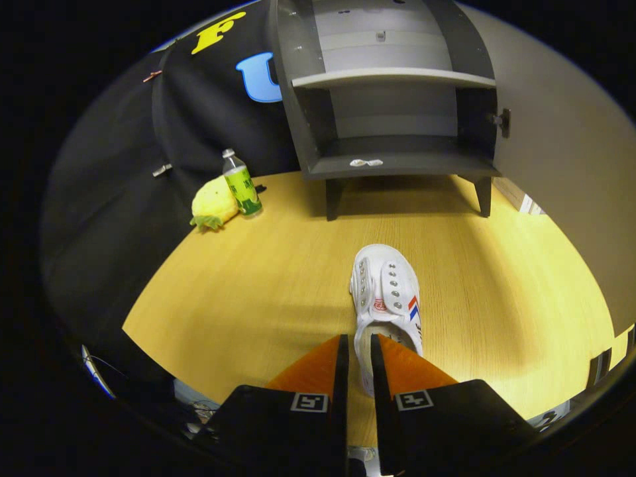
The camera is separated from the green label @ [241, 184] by 18.9 inches.
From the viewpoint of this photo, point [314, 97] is 14.0 inches away.
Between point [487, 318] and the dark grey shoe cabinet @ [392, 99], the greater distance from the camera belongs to the dark grey shoe cabinet @ [392, 99].
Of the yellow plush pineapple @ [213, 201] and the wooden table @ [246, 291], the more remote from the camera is the yellow plush pineapple.
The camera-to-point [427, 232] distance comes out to 13.4 inches.
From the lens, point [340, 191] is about 17.7 inches away.
